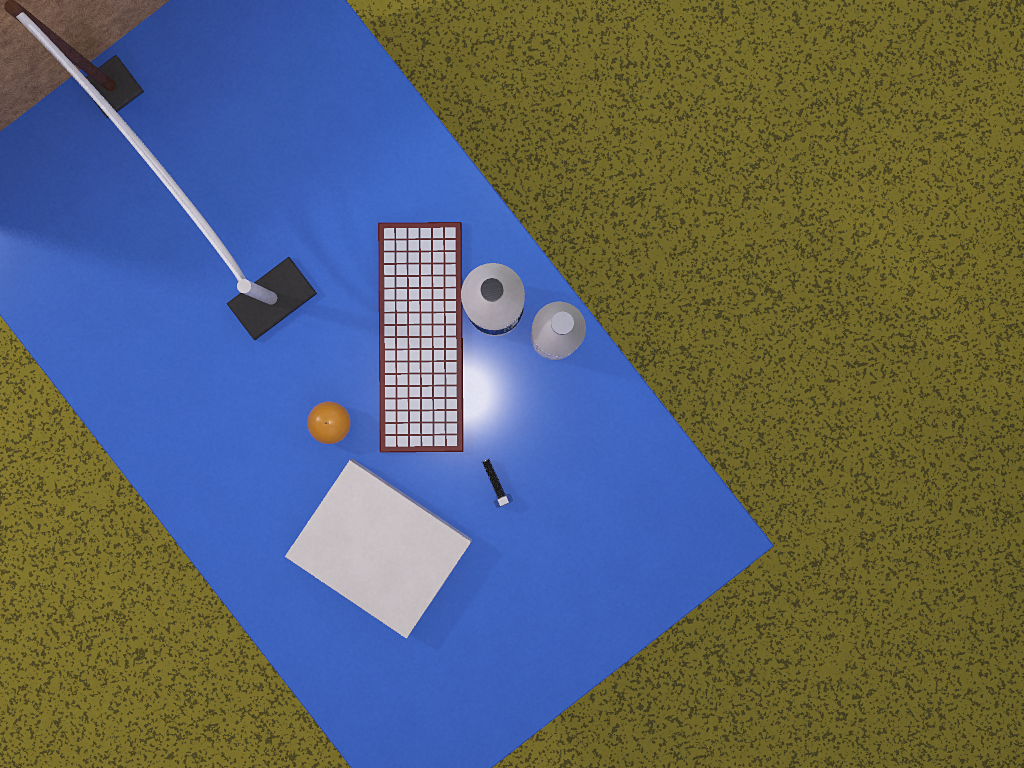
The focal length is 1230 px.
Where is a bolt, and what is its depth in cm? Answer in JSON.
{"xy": [496, 485], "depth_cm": 191.1}
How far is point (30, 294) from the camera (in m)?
1.933
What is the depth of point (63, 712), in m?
2.561
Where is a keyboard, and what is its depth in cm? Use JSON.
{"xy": [420, 337], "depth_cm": 191.8}
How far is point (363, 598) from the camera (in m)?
1.885
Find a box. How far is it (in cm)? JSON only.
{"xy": [378, 548], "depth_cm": 188.6}
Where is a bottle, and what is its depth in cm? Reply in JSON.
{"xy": [493, 299], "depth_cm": 162.1}
